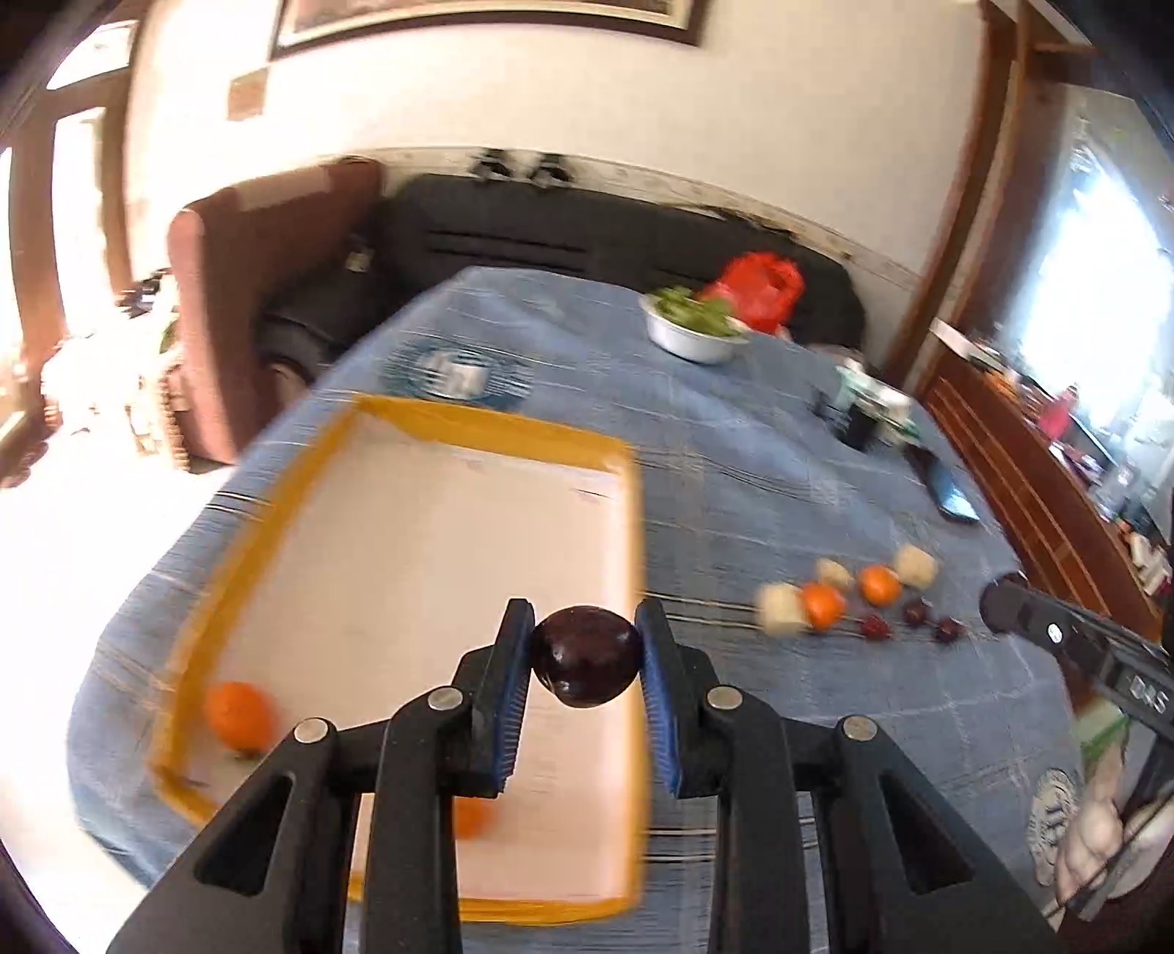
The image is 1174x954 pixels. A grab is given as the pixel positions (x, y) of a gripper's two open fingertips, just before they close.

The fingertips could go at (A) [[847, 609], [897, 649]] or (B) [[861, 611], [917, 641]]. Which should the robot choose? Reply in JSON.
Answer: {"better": "A", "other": "slips"}

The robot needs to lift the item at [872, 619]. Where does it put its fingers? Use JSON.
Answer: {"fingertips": [[841, 611], [901, 645]]}

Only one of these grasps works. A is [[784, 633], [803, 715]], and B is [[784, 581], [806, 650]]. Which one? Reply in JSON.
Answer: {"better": "B", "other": "finger_hits_object"}

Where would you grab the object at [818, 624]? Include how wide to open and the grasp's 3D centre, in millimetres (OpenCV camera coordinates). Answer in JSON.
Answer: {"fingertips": [[773, 568], [819, 661]], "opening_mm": 83, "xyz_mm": [154, 86, 295]}

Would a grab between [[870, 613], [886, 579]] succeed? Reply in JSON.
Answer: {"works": true}

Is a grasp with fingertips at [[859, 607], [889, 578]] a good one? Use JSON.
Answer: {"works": true}

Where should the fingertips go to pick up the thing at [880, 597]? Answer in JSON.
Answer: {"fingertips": [[847, 567], [898, 616]]}

